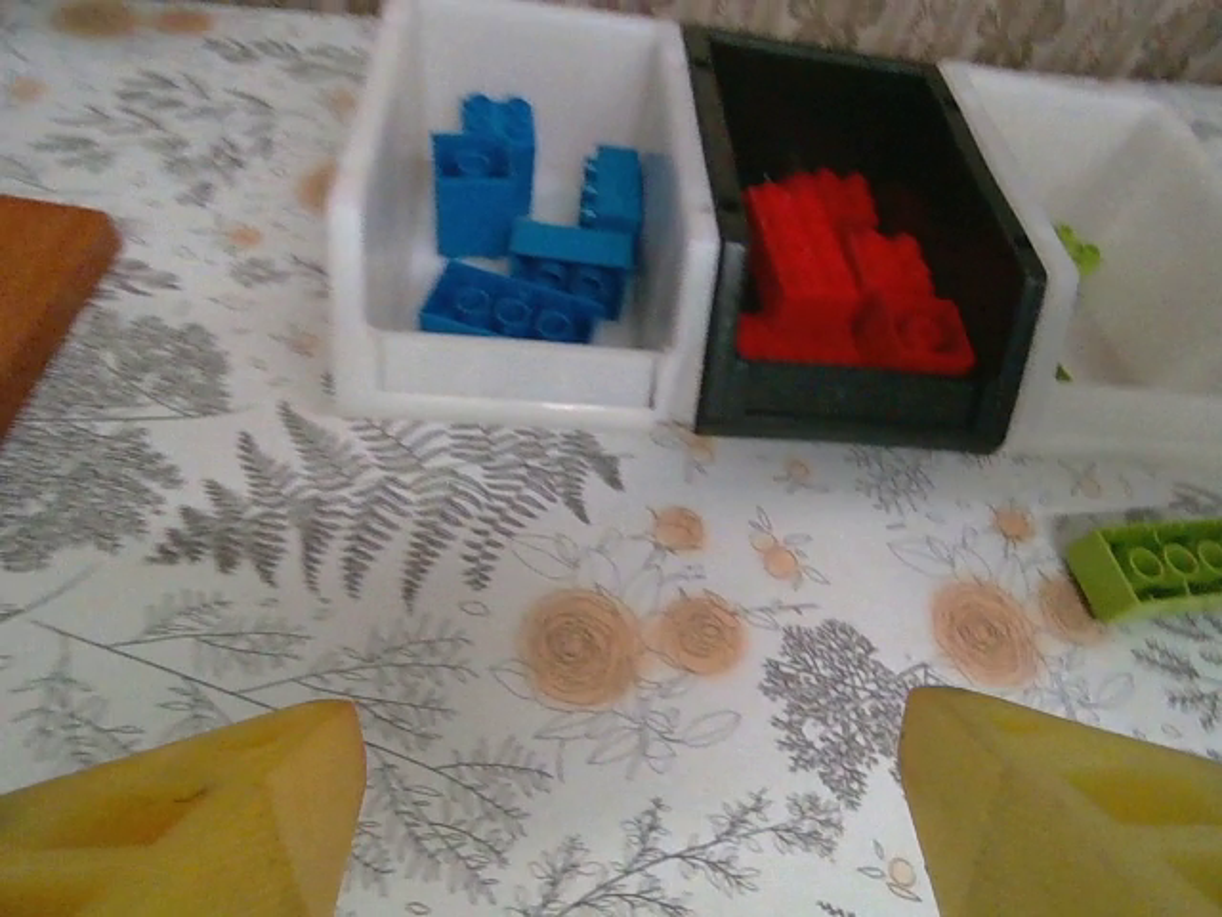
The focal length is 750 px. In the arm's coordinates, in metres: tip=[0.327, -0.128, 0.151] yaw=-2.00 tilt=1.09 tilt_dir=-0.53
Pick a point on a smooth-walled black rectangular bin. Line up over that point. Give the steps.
Smooth-walled black rectangular bin: pixel (783, 109)
Where the gripper would land: (541, 875)
Gap right in the picture ≈ 0.090 m
Gap up in the picture ≈ 0.303 m
Picture right, in the arm's axes = (cos(yaw), sin(yaw)) = (cos(-2.00), sin(-2.00)) = (-0.416, -0.909)
Picture up, in the arm's axes = (-sin(yaw), cos(yaw)) = (0.909, -0.416)
Move = gap right × picture right + gap up × picture up = 0.090 × (-0.416, -0.909) + 0.303 × (0.909, -0.416) = (0.238, -0.208) m
New position = tip + move = (0.327, -0.128) + (0.238, -0.208) = (0.565, -0.336) m
Distance to move = √(0.238² + (-0.208)²) = 0.316 m
Lined up before moving (within 0.02 m)? 0.316 ≥ 0.02, so no
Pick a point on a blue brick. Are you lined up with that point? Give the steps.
Blue brick: pixel (472, 300)
Where the gripper would land: (541, 875)
Gap right in the picture ≈ -0.039 m
Gap up in the picture ≈ 0.191 m
Picture right, in the arm's axes = (cos(yaw), sin(yaw)) = (cos(-2.00), sin(-2.00)) = (-0.416, -0.909)
Picture up, in the arm's axes = (-sin(yaw), cos(yaw)) = (0.909, -0.416)
Move = gap right × picture right + gap up × picture up = -0.039 × (-0.416, -0.909) + 0.191 × (0.909, -0.416) = (0.190, -0.044) m
New position = tip + move = (0.327, -0.128) + (0.190, -0.044) = (0.517, -0.172) m
Distance to move = √(0.190² + (-0.044)²) = 0.195 m
Lined up (within 0.02 m)? 0.195 ≥ 0.02, so no
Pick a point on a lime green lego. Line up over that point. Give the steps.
Lime green lego: pixel (1156, 568)
Where the gripper would land: (541, 875)
Gap right in the picture ≈ 0.218 m
Gap up in the picture ≈ 0.098 m
Picture right, in the arm's axes = (cos(yaw), sin(yaw)) = (cos(-2.00), sin(-2.00)) = (-0.416, -0.909)
Picture up, in the arm's axes = (-sin(yaw), cos(yaw)) = (0.909, -0.416)
Move = gap right × picture right + gap up × picture up = 0.218 × (-0.416, -0.909) + 0.098 × (0.909, -0.416) = (-0.002, -0.239) m
New position = tip + move = (0.327, -0.128) + (-0.002, -0.239) = (0.325, -0.367) m
Distance to move = √((-0.002)² + (-0.239)²) = 0.239 m
Lined up before moving (within 0.02 m)? 0.239 ≥ 0.02, so no
